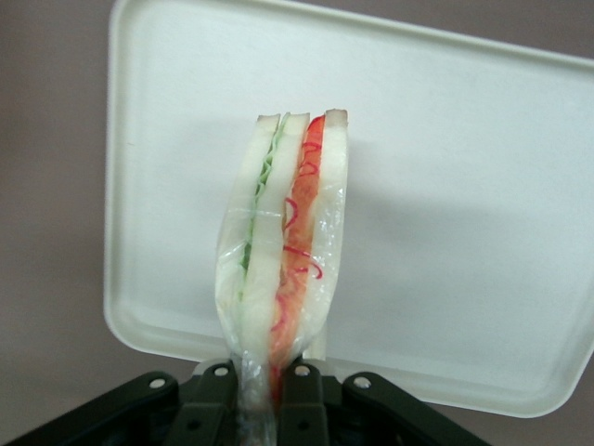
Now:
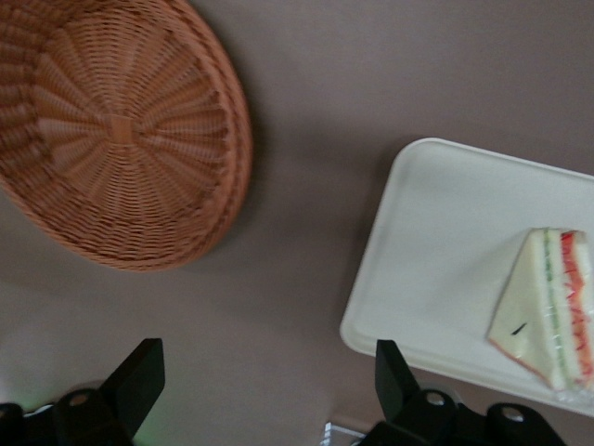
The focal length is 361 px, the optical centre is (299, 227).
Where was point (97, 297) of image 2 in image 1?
out of view
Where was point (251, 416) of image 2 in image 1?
out of view
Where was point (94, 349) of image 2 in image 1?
out of view
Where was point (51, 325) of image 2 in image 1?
out of view
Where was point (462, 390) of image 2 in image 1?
hidden
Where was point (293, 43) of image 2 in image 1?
out of view
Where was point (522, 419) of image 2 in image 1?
on the gripper
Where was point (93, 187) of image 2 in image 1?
out of view
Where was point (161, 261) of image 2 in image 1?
out of view
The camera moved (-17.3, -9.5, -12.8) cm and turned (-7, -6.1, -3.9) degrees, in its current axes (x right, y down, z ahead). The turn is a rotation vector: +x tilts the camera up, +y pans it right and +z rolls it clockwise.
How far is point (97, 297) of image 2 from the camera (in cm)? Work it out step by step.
Same point in image 1: out of view, so can't triangulate
Depth by eye ≈ 49.4 cm
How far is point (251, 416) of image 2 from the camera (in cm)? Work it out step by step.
Same point in image 1: out of view, so can't triangulate
Depth by eye ≈ 53.7 cm
